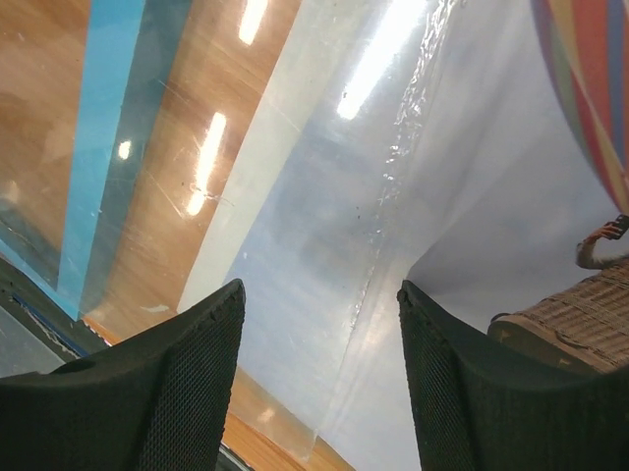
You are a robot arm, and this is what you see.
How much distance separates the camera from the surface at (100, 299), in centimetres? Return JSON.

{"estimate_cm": 31.3}

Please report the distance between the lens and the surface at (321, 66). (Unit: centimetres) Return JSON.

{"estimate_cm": 12.3}

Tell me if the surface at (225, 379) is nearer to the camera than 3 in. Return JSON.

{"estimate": false}

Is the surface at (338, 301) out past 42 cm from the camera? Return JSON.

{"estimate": false}

